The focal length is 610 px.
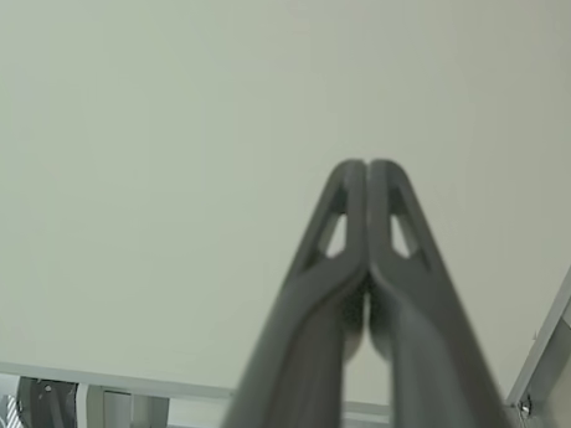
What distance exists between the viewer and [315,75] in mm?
675

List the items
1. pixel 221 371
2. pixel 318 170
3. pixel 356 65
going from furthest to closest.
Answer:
1. pixel 221 371
2. pixel 318 170
3. pixel 356 65

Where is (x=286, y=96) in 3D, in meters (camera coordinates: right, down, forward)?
(0.000, -0.135, 0.692)

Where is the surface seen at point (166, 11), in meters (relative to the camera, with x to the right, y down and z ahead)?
(-0.126, -0.215, 0.646)

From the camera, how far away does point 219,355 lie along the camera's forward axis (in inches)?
36.83

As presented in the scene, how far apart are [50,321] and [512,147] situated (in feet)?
2.20

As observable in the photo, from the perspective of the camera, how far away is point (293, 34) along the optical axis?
65.0 centimetres

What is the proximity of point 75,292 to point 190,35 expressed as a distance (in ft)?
1.34

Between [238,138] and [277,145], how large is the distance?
0.05 meters

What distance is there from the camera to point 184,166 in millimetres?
755

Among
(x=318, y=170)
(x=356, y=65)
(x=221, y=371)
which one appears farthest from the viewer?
(x=221, y=371)

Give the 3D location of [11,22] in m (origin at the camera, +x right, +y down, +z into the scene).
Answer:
(-0.289, -0.203, 0.664)

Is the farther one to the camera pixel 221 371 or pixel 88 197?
pixel 221 371

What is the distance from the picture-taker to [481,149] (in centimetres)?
71.7

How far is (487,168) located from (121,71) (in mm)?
445

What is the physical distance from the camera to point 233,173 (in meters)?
0.76

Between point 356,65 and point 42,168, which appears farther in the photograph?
point 42,168

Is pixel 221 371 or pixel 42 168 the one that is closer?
pixel 42 168

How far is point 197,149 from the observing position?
740 mm

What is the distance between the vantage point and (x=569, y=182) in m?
0.74

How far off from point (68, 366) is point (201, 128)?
45.1 cm

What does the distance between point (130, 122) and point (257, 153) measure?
0.15 m

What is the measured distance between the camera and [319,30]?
64.6cm
